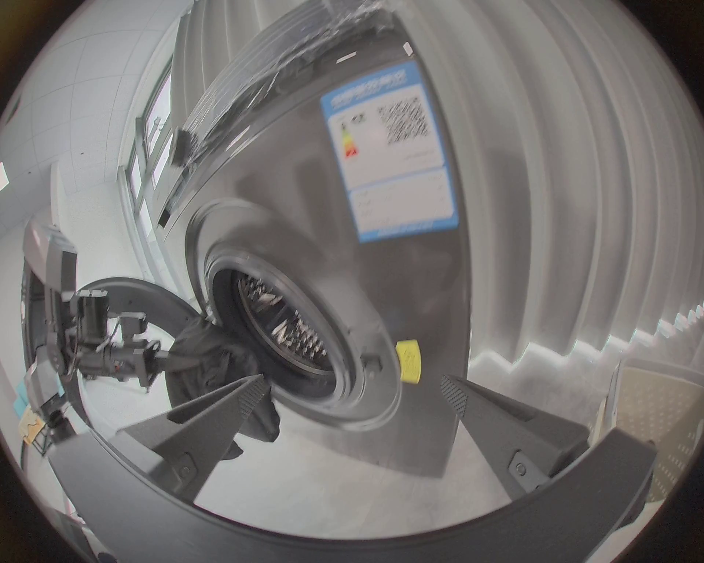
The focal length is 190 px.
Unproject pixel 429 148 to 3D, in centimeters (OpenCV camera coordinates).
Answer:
(4.4, -7.6, 9.2)

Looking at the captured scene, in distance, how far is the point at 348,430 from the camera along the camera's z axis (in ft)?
1.03

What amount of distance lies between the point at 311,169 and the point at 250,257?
137 mm

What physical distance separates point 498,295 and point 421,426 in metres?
0.52

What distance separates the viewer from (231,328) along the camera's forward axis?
37.5 centimetres

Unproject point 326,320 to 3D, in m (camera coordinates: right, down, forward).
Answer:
(-0.028, 0.043, 0.204)

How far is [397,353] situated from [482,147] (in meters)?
0.57

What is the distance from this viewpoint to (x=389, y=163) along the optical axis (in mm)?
104

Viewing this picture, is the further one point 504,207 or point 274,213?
point 504,207

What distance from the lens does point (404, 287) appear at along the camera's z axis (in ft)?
0.45

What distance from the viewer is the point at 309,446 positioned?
0.49 metres

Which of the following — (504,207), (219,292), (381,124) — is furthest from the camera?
(504,207)

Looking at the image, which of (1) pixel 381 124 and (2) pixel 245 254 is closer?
(1) pixel 381 124

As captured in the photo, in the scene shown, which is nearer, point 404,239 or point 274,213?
point 404,239

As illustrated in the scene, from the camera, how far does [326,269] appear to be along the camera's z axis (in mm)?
166

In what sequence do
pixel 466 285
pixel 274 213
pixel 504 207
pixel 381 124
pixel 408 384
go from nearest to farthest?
pixel 381 124 < pixel 466 285 < pixel 274 213 < pixel 408 384 < pixel 504 207

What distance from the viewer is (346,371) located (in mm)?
228

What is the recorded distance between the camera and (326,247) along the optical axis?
152mm

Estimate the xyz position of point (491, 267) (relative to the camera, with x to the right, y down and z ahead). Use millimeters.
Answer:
(436, -43, 517)

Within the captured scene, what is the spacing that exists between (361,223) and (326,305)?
9.7 cm

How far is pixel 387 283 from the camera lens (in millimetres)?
143

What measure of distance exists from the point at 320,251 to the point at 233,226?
13.2 cm

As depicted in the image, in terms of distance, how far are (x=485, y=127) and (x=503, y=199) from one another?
0.666 ft
